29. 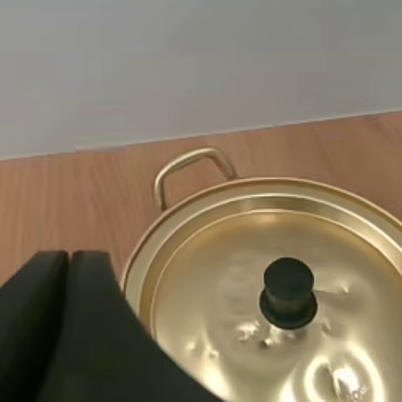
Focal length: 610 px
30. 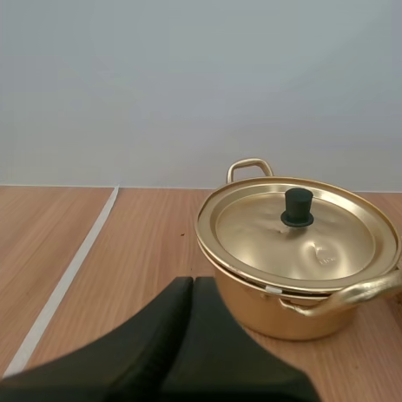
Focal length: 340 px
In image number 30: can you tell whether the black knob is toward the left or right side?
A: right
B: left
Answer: A
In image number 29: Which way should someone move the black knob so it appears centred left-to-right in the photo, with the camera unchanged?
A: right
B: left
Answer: B
